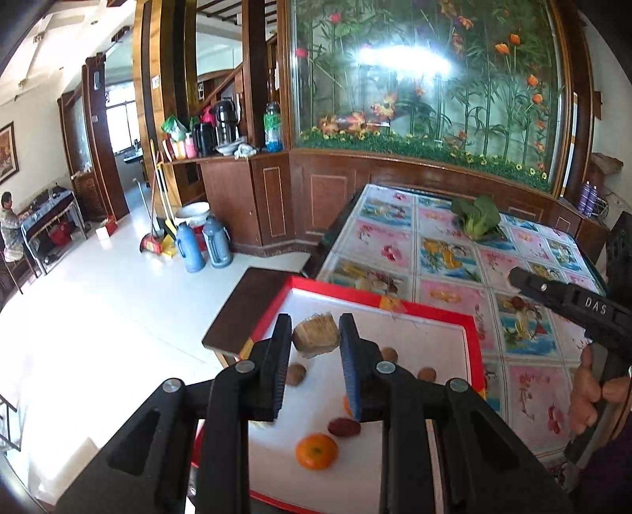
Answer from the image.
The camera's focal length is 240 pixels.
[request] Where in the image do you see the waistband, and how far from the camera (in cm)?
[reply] Not in frame.
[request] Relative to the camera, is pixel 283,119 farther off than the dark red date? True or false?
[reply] True.
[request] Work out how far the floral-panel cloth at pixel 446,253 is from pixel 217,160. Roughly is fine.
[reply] Approx. 136 cm.
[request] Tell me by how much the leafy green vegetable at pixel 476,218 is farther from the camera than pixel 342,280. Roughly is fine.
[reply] Approx. 8 cm.
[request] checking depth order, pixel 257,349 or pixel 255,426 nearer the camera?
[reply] Pixel 257,349.
